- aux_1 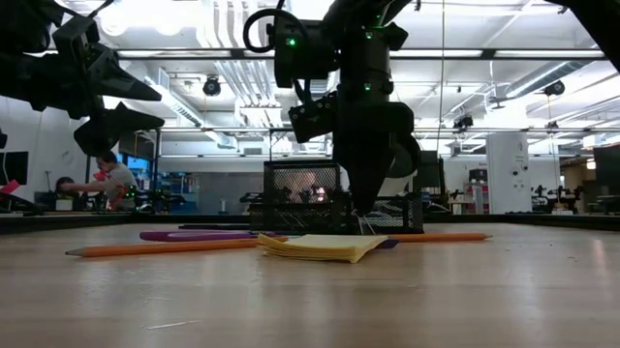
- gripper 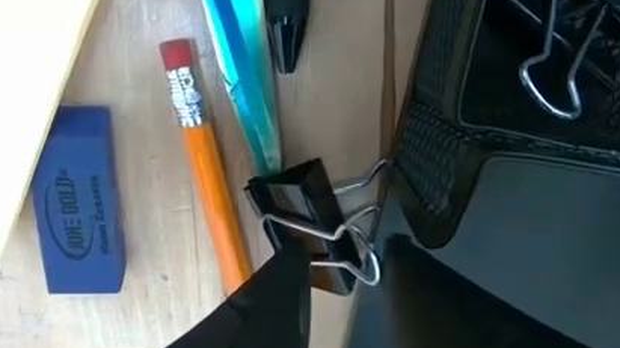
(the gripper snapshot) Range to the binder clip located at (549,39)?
About 108 mm
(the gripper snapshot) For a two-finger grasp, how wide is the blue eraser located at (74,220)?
About 20 mm
